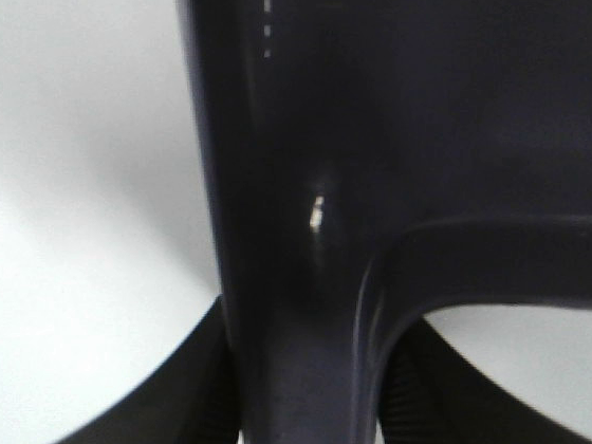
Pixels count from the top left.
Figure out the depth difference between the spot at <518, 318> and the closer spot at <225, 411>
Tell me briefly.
1.8 in behind.

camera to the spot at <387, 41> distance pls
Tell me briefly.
4.2 in from the camera.

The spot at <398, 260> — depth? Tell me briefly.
5.1 in from the camera.

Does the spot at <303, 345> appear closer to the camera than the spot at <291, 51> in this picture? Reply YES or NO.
NO

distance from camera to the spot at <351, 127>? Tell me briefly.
I'd estimate 4.5 in.

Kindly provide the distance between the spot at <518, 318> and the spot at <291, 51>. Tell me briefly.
It comes to 3.7 in.

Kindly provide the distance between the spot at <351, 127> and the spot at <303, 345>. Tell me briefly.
Roughly 2.2 in.

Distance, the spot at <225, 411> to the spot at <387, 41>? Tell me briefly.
Close to 3.1 in.

